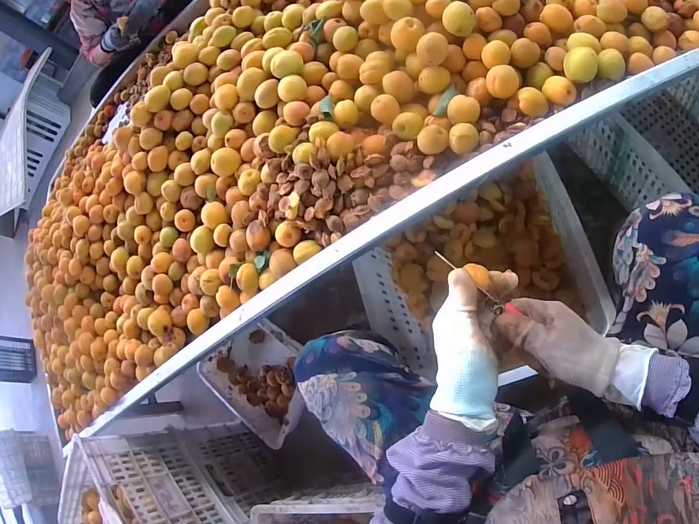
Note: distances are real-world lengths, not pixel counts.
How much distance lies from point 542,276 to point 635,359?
0.41 meters

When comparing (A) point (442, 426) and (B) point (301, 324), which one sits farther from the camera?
(B) point (301, 324)

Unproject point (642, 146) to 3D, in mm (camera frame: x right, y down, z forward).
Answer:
(463, -199, 478)

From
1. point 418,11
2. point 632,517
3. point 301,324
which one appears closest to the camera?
point 632,517

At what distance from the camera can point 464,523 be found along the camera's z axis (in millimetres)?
284

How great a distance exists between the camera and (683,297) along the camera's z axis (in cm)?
27.5

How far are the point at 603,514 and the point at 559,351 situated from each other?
0.14 m

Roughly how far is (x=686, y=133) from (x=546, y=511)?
90.5 cm

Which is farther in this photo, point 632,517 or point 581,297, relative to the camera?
point 581,297

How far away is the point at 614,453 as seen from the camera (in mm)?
253

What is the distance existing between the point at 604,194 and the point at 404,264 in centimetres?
47.5

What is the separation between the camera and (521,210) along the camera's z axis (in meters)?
0.66

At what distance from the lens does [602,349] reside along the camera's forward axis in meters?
0.27

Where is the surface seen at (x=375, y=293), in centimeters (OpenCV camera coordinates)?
(4.4, 5.3, 65.8)

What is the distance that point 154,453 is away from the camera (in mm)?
729

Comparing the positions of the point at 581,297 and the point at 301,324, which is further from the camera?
the point at 301,324

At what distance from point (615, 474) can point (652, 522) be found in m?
0.07

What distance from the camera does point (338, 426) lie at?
1.376 feet

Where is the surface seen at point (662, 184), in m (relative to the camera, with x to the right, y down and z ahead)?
(0.524, -0.144, 0.496)

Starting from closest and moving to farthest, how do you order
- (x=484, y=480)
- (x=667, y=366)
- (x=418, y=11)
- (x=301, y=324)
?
(x=667, y=366)
(x=484, y=480)
(x=418, y=11)
(x=301, y=324)

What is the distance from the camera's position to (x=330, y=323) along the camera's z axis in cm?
101.9

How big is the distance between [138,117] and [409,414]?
684mm

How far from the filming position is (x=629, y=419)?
0.978 ft
